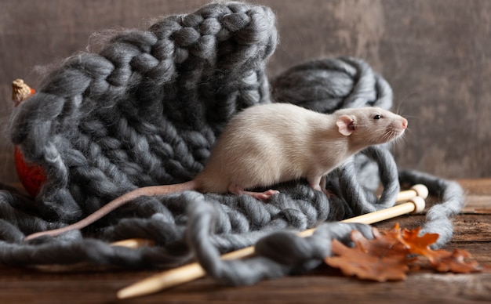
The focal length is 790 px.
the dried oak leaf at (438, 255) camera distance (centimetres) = 69.4
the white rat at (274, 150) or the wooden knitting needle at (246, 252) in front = wooden knitting needle
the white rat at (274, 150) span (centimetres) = 40.6
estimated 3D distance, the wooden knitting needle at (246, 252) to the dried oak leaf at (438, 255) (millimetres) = 168
